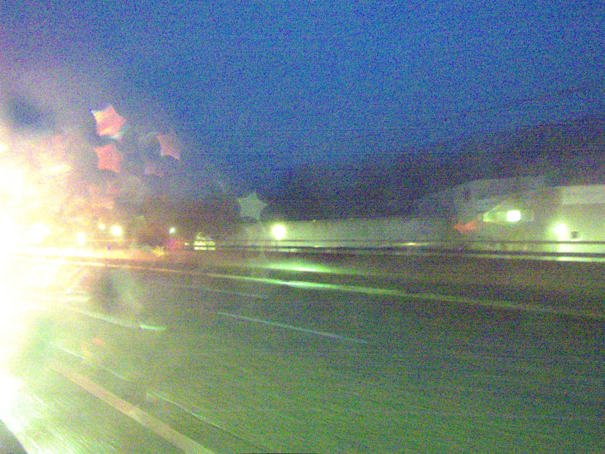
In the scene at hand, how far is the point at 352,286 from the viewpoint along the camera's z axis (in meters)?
9.00

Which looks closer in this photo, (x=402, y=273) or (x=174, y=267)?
(x=402, y=273)

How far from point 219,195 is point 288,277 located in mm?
44552

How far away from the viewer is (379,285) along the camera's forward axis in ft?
28.3

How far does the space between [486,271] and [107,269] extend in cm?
1403

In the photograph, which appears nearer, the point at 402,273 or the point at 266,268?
the point at 402,273

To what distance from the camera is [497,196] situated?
51003mm

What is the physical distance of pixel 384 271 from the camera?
863 centimetres

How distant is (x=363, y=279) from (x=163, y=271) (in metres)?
8.14

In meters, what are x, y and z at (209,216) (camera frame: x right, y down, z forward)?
(-12.74, -1.32, 50.79)

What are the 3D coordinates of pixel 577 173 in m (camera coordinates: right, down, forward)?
(24.90, -4.67, 35.57)

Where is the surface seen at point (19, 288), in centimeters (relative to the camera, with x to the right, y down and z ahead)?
(-830, 175, 1061)

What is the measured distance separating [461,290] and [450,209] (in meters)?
38.9

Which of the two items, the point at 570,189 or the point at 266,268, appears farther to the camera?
the point at 570,189

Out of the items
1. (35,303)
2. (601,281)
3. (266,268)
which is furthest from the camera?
(266,268)

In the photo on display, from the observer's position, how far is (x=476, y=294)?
7.47m

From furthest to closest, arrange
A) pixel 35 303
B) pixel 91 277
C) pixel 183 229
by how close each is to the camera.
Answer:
pixel 183 229, pixel 91 277, pixel 35 303

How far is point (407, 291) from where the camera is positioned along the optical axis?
8255mm

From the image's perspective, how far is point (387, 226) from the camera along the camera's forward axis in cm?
7249

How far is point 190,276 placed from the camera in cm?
1261

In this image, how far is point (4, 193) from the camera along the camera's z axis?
2766 cm

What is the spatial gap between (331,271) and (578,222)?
35.8 meters

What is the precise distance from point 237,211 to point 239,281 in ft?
146
